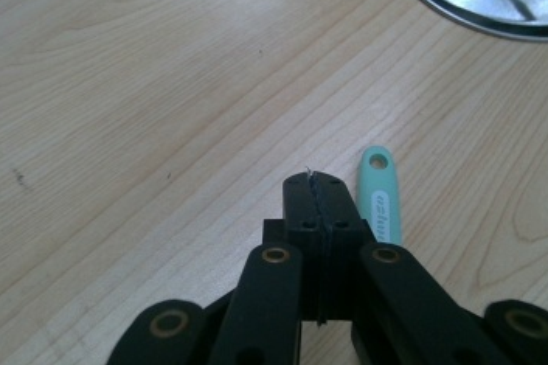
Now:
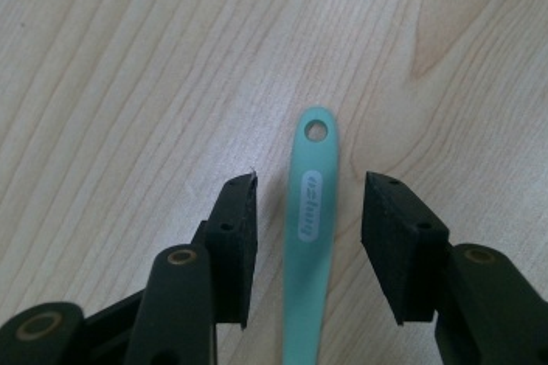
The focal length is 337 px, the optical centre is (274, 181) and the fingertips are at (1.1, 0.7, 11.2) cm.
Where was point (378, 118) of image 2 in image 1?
[538, 192]
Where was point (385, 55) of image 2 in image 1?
[546, 148]
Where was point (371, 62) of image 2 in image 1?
[534, 150]
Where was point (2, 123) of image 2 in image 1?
[216, 109]
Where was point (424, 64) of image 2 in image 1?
out of view
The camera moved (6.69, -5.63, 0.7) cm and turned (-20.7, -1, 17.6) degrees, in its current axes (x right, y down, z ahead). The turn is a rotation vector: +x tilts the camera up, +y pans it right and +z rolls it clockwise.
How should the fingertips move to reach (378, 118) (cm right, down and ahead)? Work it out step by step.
Same point in image 1: (538, 192)
Lens distortion: small
Without the rotation = (538, 192) rotated by (20.7, 1, -17.6) degrees = (546, -27)
Parallax in x = 546 - 378 = 168 px
Pixels from centre = 546 - 274 = 272 px
Depth = (focal length * move right - pixels from centre * move ahead) / parallax = (337 * 6.69 - 272 * 0.7) / 168 = (2254.53 - 190.4) / 168 = 2064.13 / 168 = 12.3 cm
Right of the camera = (x - centre x) * depth / focal length = (378 - 274) * 12.3 / 337 = 3.8 cm
Down from the camera = (y - centre y) * depth / focal length = (118 - 181) * 12.3 / 337 = -2.3 cm
Offset = (right, down, depth) - fingertips = (3.8, -2.3, 12.3) - (1.1, 0.7, 11.2) = (2.7, -3.0, 1.1) cm
Between the fingers? no
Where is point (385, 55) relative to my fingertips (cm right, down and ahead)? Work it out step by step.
Same point in image 1: (546, 148)
Lens distortion: small
Without the rotation = (546, 148) rotated by (20.7, 1, -17.6) degrees = (554, -88)
Parallax in x = 554 - 385 = 169 px
Pixels from centre = 554 - 274 = 280 px
Depth = (focal length * move right - pixels from centre * move ahead) / parallax = (337 * 6.69 - 280 * 0.7) / 169 = (2254.53 - 196) / 169 = 2058.53 / 169 = 12.2 cm
Right of the camera = (x - centre x) * depth / focal length = (385 - 274) * 12.2 / 337 = 4.0 cm
Down from the camera = (y - centre y) * depth / focal length = (55 - 181) * 12.2 / 337 = -4.6 cm
Offset = (right, down, depth) - fingertips = (4.0, -4.6, 12.2) - (1.1, 0.7, 11.2) = (2.9, -5.3, 1.0) cm
Between the fingers? no
